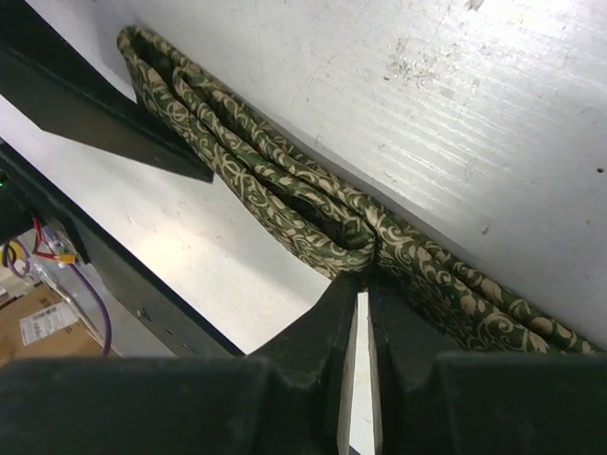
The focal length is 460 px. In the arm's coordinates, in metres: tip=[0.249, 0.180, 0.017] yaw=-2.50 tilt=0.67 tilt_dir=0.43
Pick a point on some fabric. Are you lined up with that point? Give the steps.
Fabric: pixel (343, 233)
Where the gripper would land if lowered straight down: (362, 280)
Offset right in the image ≈ -0.007 m
Offset up in the image ≈ 0.018 m
Image right, in the arm's axes = (cos(yaw), sin(yaw)) = (cos(-2.50), sin(-2.50)) = (-0.801, -0.598)
Image up, in the arm's axes = (-sin(yaw), cos(yaw)) = (0.598, -0.801)
Move = offset right × image right + offset up × image up = -0.007 × (-0.801, -0.598) + 0.018 × (0.598, -0.801) = (0.016, -0.010) m
Target = tip + move = (0.249, 0.180) + (0.016, -0.010) = (0.265, 0.170) m
Distance to move = √(0.016² + (-0.010)²) = 0.019 m
Lined up (within 0.02 m)? 0.019 < 0.02, so yes
